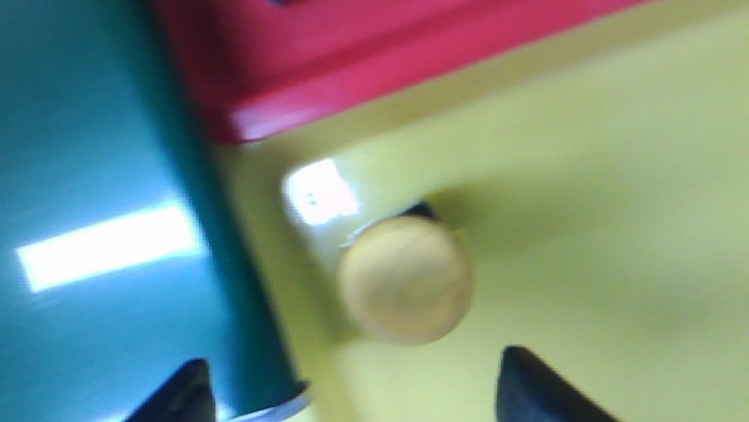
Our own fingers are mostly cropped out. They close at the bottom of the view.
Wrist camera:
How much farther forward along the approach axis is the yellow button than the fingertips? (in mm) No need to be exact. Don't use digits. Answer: Fifty-seven millimetres.
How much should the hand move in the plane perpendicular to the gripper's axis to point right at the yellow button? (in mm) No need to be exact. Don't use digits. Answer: Twelve millimetres right, zero millimetres up.
